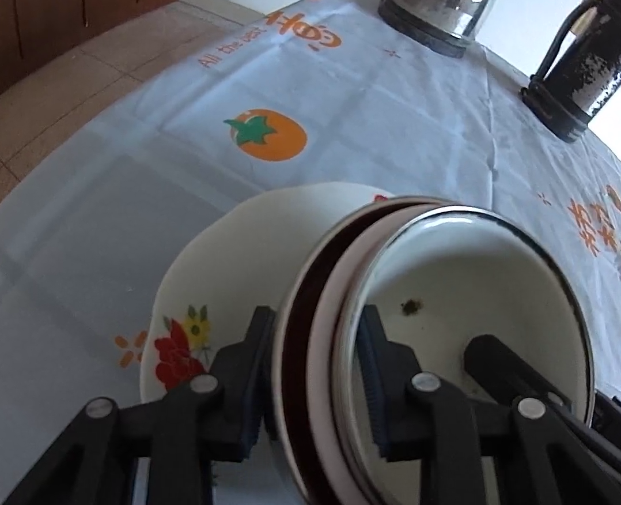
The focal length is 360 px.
**How much distance lies between pixel x=109, y=369 and the floral plate @ x=211, y=271, point to point?**
~69mm

**When you look at this picture and think about how far things are from the camera, which would you say is nearer, the floral plate @ x=211, y=271 or pixel x=371, y=76?**
The floral plate @ x=211, y=271

**Is pixel x=419, y=308 farther from the camera than pixel x=99, y=5? Write 1 for yes and 0 for no.**
0

**Find the depth of pixel x=109, y=369.**
~132mm

**Report the depth value at pixel x=439, y=355.**
~142mm

**Estimate the camera's range to pixel x=517, y=267.**
~121mm

